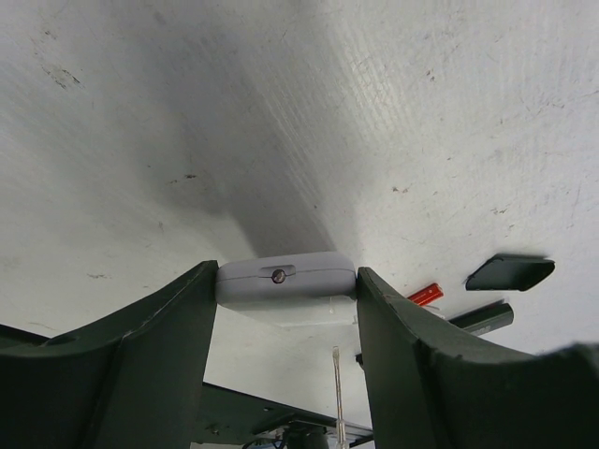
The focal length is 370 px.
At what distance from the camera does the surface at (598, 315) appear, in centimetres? Roughly 46.0 cm.
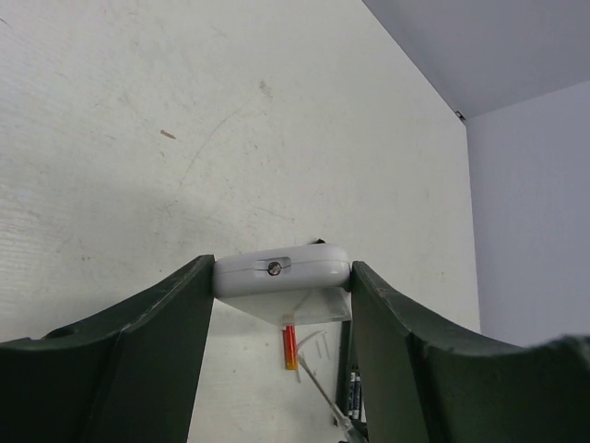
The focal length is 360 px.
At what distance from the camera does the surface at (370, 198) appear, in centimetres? Roughly 48.4 cm.
